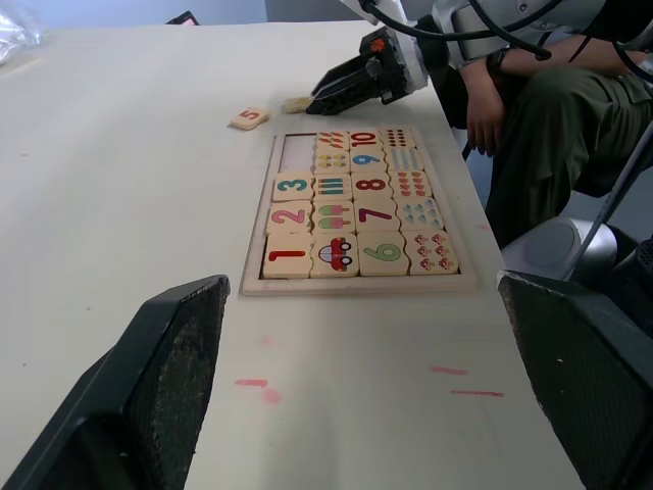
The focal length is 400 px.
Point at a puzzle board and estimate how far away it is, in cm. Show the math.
Position in the image: (354, 216)
Endpoints: (257, 214), (450, 208)
Size in the image = sqrt((450 - 257)^2 + (214 - 208)^2) = 193 px
Physical size ≈ 13.5 cm
Depth = focal length * physical size / size in the image = 400 * 13.5 / 193 = 28.0 cm
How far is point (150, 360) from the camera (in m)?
0.061
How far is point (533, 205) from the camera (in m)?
0.838
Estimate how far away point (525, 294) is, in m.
0.092
